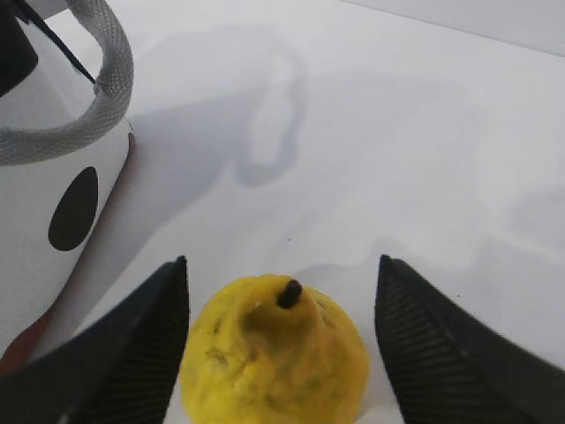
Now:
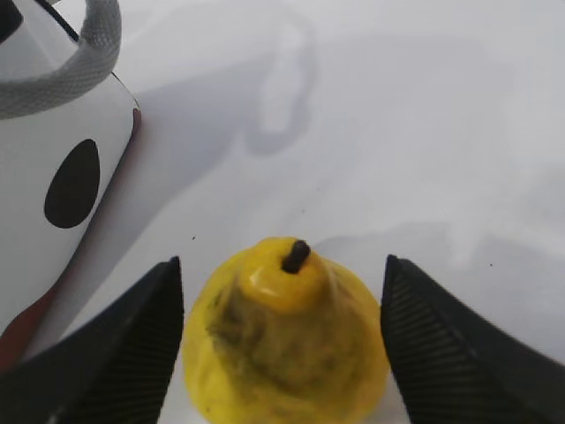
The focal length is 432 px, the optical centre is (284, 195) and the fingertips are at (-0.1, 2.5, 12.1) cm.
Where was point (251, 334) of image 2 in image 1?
[247, 358]
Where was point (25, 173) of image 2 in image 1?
[32, 202]
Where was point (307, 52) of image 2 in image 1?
[297, 85]
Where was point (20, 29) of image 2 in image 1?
[36, 70]
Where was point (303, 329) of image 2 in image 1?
[293, 357]
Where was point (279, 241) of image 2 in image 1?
[275, 279]
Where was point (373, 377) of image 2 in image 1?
[351, 396]
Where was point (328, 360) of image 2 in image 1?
[314, 382]
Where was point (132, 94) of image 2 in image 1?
[128, 120]
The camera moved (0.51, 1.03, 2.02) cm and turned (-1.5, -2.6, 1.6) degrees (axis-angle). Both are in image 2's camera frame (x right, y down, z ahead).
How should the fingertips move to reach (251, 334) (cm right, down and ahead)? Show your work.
In image 1: (247, 358)
Lens distortion: small
Without the rotation = (247, 358) rotated by (1.5, 2.6, -1.6) degrees = (271, 345)
Parallax in x = 271 − 251 = 20 px
Pixels from centre = 271 − 284 = -13 px
Depth = (focal length × move right − pixels from centre × move ahead) / parallax = (432 × 0.51 − (-13) × 2.02) / 20 = (220.32 − (-26.26)) / 20 = 246.58 / 20 = 12.3 cm
Right of the camera = (x − centre x) × depth / focal length = (251 − 284) × 12.3 / 432 = -0.9 cm
Down from the camera = (y − centre y) × depth / focal length = (334 − 195) × 12.3 / 432 = 4.0 cm
Offset = (right, down, depth) − fingertips = (-0.9, 4.0, 12.3) − (-0.1, 2.5, 12.1) = (-0.8, 1.5, 0.2) cm
Would the fingertips close on that exact spot? maybe
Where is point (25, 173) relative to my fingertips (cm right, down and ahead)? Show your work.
In image 1: (32, 202)
Lens distortion: small
Without the rotation = (32, 202) rotated by (1.5, 2.6, -1.6) degrees = (58, 197)
Parallax in x = 58 − 25 = 33 px
Pixels from centre = 58 − 284 = -226 px
Depth = (focal length × move right − pixels from centre × move ahead) / parallax = (432 × 0.51 − (-226) × 2.02) / 33 = (220.32 − (-456.52)) / 33 = 676.84 / 33 = 20.5 cm
Right of the camera = (x − centre x) × depth / focal length = (25 − 284) × 20.5 / 432 = -12.3 cm
Down from the camera = (y − centre y) × depth / focal length = (173 − 195) × 20.5 / 432 = -1.0 cm
Offset = (right, down, depth) − fingertips = (-12.3, -1.0, 20.5) − (-0.1, 2.5, 12.1) = (-12.2, -3.5, 8.4) cm
Would the fingertips close on that exact spot? no
